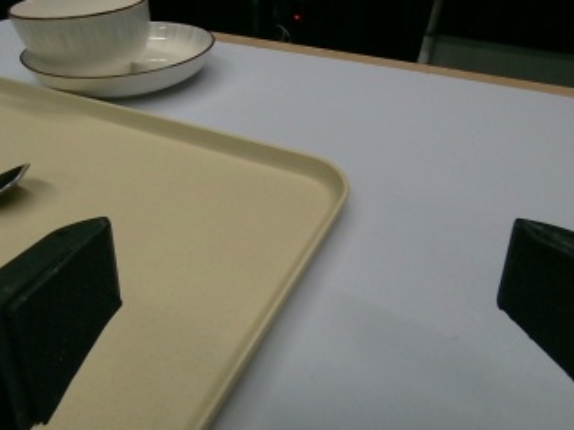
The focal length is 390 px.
Query: Tell me how far into the scene the point at <539, 280> sits, measured from the camera. Roughly is fine. Spell it out.
Result: eighty-three millimetres
Query: Pick the nearer of the point at <551, 260> and the point at <8, 366>.
Result: the point at <8, 366>
Query: How far is the point at <551, 260> away from the point at <492, 369>? Roughly is fine. Spell it out.
Result: ninety-seven millimetres
Query: Work out how far the point at <216, 131> is from the camera's viewpoint. Roughly is fine. Spell it out.
Result: two hundred sixty-six millimetres
Query: please estimate depth for the point at <334, 95>
Roughly is fine. Spell it out.
Result: three hundred fifty-four millimetres
Query: In this picture, how far from the camera is the point at <17, 171>? Roughly is fine. Spell it out.
Result: two hundred twenty-five millimetres
Query: What distance separates the point at <334, 95> from the point at <216, 131>? Roughly is fine. Spell it out.
Result: one hundred thirty-seven millimetres
